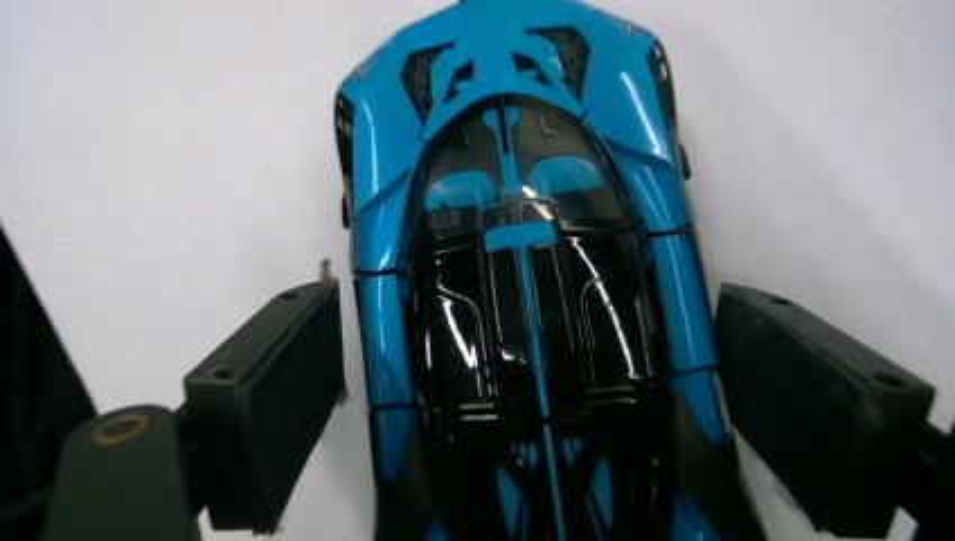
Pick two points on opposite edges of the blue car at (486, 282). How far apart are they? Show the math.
True span ≈ 5.3 cm
Endpoints: (358, 296), (696, 260)
Span in pixels = √((696 - 358)² + (296 - 260)²) = 340 px
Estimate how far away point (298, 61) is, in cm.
12.6
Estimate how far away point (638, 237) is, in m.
0.074
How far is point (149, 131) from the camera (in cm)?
12.7
